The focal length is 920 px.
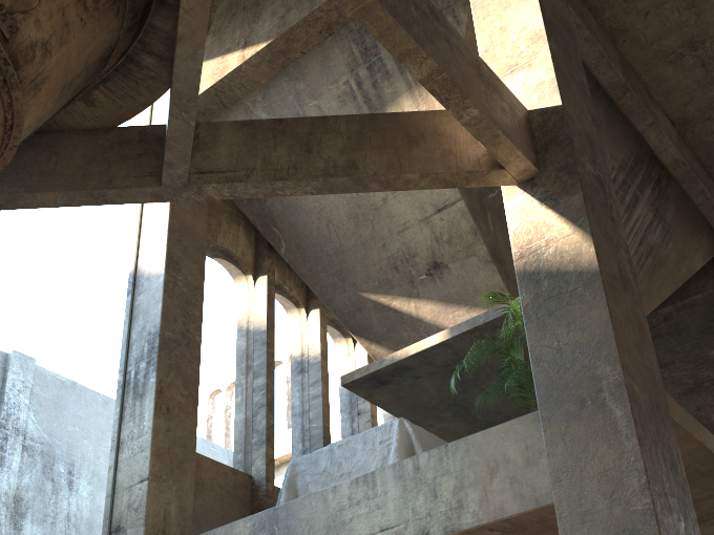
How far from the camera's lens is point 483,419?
11.2m

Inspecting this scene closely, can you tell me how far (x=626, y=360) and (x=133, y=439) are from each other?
4.98 m

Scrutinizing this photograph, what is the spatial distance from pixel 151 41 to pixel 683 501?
15.5ft

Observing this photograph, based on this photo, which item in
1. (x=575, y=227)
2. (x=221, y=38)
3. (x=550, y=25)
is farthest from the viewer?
(x=221, y=38)

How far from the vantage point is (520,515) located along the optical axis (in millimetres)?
6237

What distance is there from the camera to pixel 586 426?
5.77 meters

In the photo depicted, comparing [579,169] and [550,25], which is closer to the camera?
[579,169]

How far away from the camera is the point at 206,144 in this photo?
7.19 metres

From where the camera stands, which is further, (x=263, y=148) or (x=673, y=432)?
(x=263, y=148)

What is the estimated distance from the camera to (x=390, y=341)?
34.9 feet

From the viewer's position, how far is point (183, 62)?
19.8ft

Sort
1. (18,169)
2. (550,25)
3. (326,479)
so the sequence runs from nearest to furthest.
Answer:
1. (18,169)
2. (550,25)
3. (326,479)

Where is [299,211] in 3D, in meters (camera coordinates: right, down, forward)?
(-0.68, -0.65, 11.00)

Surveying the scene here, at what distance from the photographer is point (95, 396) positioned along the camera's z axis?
53.5 meters

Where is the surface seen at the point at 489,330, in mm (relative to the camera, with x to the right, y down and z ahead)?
(1378, 664, 9606)

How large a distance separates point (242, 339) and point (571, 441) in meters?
43.8

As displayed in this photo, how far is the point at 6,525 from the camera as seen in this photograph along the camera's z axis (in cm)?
4651

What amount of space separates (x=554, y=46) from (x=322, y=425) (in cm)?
514

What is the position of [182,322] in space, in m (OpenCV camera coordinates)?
(-1.85, 0.58, 9.71)

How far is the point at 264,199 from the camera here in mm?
11220

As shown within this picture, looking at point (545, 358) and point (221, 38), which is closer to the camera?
point (545, 358)

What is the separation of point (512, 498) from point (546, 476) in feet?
0.94

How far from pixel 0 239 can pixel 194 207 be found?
55.7 ft
